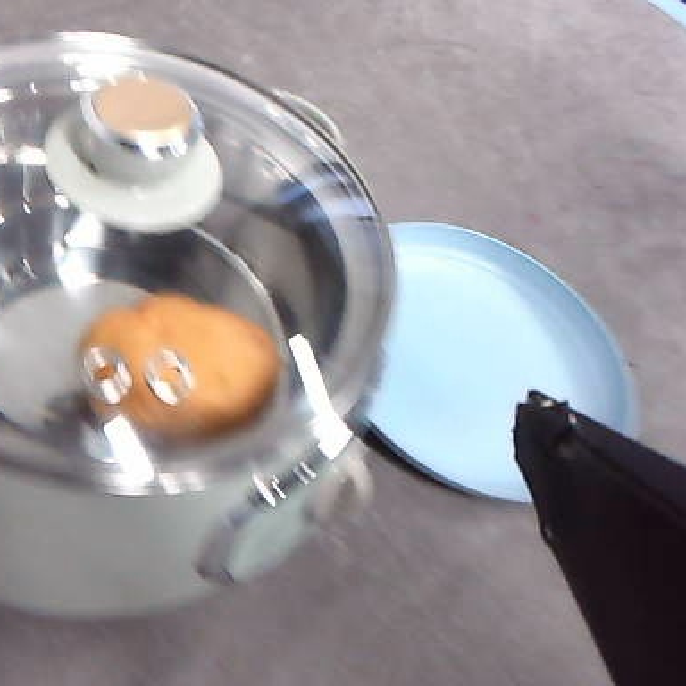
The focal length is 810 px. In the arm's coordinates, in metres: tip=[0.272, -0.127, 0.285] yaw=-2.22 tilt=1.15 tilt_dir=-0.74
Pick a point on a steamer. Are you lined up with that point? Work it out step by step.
Steamer: pixel (72, 542)
Going straight down, the gripper lands: below the image
Gap right in the image ≈ -0.029 m
Gap up in the image ≈ 0.057 m
Image right, in the arm's axes = (cos(yaw), sin(yaw)) = (cos(-2.22), sin(-2.22)) = (-0.605, -0.797)
Image up, in the arm's axes = (-sin(yaw), cos(yaw)) = (0.797, -0.605)
Move = gap right × image right + gap up × image up = -0.029 × (-0.605, -0.797) + 0.057 × (0.797, -0.605) = (0.063, -0.011) m
New position = tip + move = (0.272, -0.127) + (0.063, -0.011) = (0.335, -0.138) m
Distance to move = √(0.063² + (-0.011)²) = 0.064 m
Lined up (within 0.02 m)? 0.064 ≥ 0.02, so no
